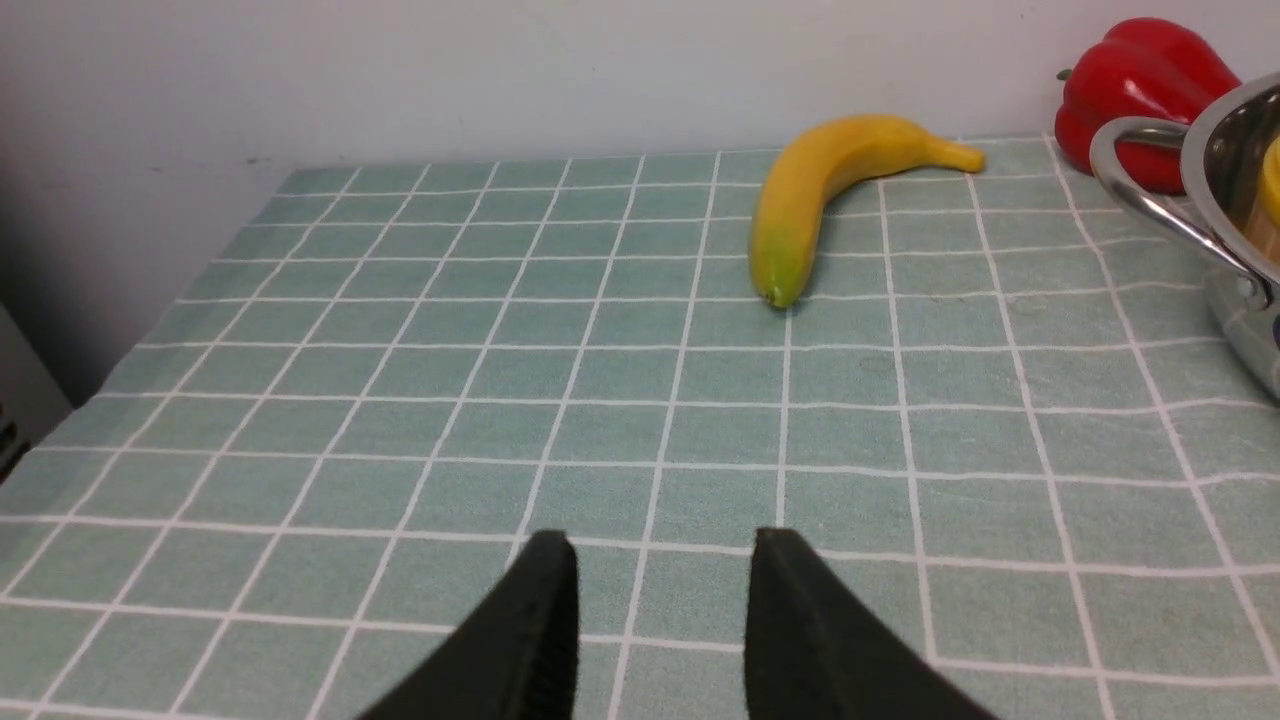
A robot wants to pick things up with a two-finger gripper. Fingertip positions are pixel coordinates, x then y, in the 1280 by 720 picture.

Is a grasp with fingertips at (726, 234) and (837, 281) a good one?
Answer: No

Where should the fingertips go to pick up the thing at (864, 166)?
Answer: [[753, 179], [871, 217]]

